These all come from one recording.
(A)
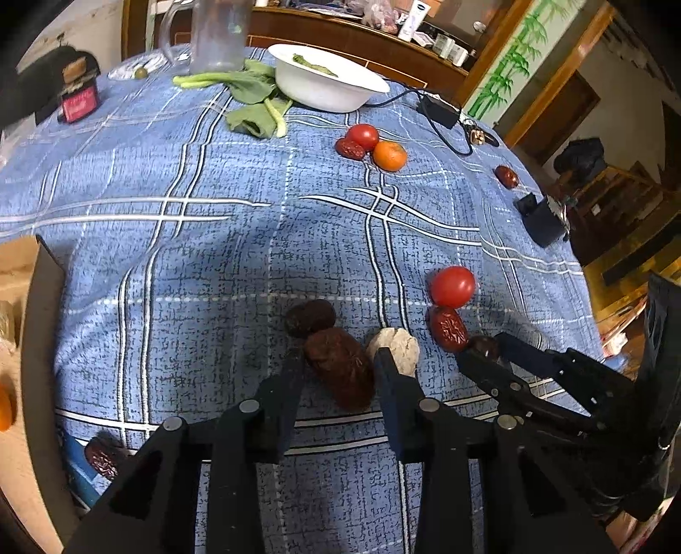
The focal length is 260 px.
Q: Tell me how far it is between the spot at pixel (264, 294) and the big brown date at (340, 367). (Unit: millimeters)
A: 61
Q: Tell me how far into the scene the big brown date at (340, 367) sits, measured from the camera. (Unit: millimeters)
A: 111
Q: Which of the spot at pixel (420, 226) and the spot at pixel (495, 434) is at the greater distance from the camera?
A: spot at pixel (420, 226)
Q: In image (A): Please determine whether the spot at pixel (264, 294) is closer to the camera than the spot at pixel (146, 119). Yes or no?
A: yes
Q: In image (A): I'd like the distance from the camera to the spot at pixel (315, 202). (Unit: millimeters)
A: 159
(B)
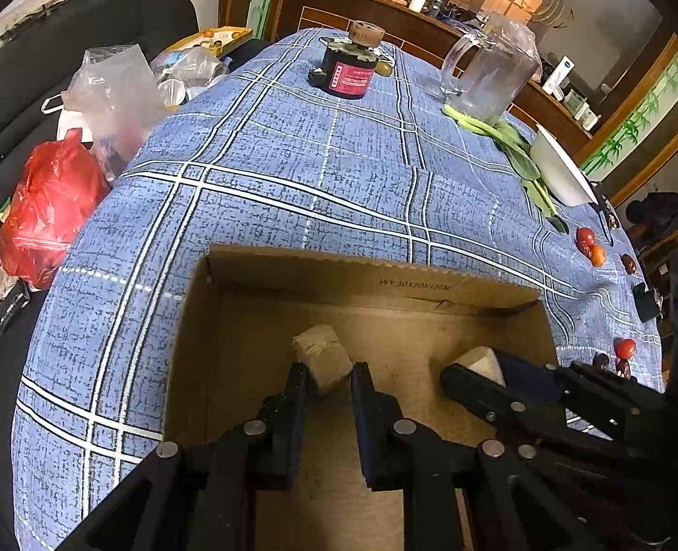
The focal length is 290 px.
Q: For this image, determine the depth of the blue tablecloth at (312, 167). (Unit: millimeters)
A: 190
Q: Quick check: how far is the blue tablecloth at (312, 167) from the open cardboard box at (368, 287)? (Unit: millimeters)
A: 100
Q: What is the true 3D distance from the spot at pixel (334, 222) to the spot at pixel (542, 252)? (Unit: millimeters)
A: 232
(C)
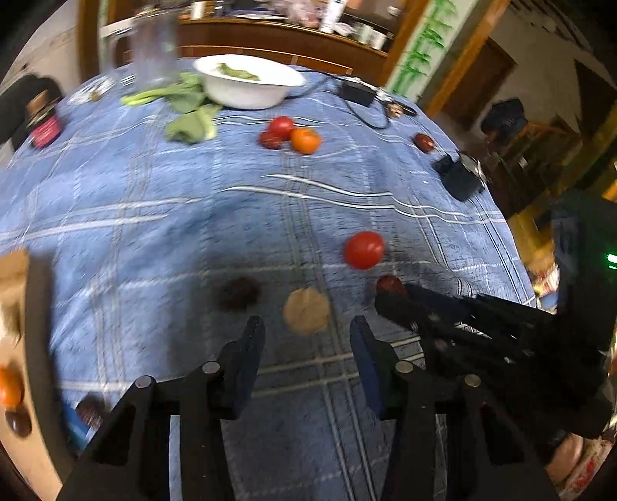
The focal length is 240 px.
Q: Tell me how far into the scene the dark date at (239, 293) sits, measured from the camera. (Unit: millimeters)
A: 143
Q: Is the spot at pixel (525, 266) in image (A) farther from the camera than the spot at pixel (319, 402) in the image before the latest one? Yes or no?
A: yes
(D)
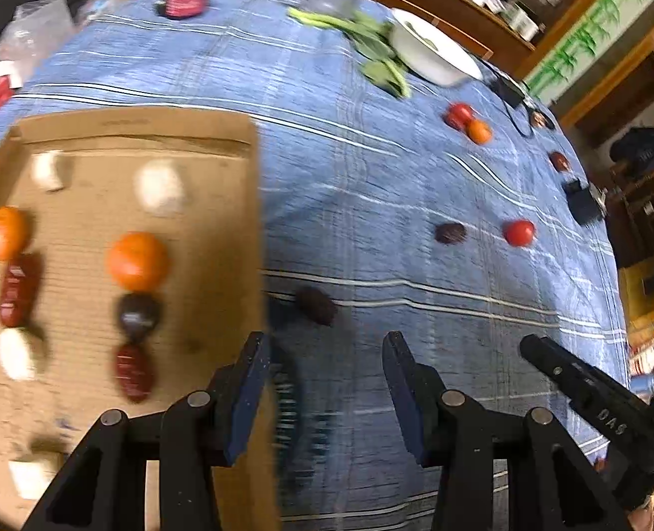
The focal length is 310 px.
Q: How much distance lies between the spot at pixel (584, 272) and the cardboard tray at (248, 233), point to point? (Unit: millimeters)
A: 447
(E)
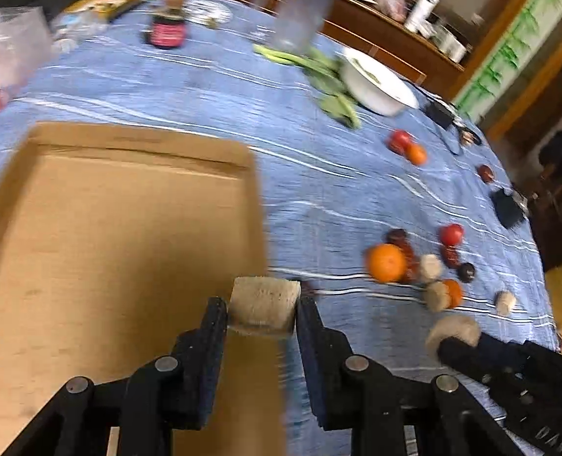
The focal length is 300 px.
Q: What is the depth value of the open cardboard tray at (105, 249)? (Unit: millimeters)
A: 192
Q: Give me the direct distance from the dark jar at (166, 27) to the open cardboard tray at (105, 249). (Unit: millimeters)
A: 333
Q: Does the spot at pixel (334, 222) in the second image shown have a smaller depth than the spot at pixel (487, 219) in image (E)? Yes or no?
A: yes
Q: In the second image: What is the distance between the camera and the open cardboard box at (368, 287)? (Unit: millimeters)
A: 142
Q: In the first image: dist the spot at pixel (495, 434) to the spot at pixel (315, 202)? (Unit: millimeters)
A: 153
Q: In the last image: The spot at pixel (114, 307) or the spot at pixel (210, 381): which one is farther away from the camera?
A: spot at pixel (114, 307)
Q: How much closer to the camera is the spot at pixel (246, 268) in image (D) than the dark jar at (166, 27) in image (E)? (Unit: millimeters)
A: 169
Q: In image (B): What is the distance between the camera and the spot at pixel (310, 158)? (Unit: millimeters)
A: 198
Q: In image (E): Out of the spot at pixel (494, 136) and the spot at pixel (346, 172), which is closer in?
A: spot at pixel (346, 172)
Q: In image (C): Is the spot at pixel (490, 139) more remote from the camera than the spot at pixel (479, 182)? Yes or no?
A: yes
